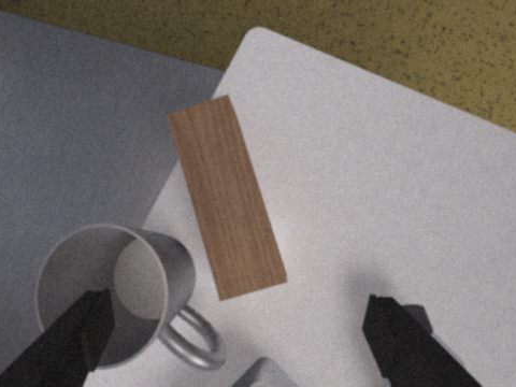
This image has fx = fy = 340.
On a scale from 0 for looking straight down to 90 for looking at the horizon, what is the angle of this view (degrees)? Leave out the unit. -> 8
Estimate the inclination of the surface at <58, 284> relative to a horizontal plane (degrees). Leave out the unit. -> 87
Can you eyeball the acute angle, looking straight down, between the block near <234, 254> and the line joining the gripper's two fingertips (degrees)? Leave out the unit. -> 72
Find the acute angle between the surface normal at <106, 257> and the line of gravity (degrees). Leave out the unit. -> 86
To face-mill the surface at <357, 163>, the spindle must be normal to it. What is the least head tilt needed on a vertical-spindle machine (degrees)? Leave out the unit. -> 0
